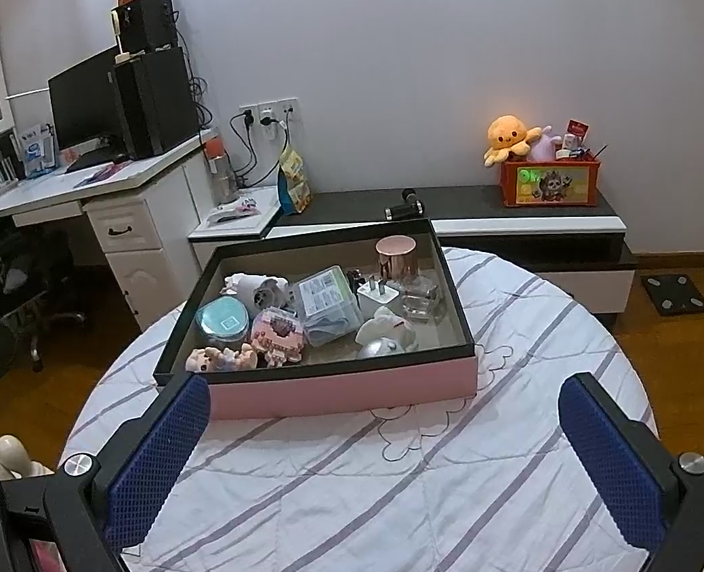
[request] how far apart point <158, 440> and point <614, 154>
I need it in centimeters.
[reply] About 167.2 centimeters.
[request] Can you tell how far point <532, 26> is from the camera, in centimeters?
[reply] About 111.7 centimeters.
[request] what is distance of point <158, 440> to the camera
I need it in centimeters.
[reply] About 8.3 centimeters.
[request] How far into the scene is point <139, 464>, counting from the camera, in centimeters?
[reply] About 7.4 centimeters.
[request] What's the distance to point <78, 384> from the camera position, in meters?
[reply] About 1.463 meters.
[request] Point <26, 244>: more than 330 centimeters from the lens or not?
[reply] No.
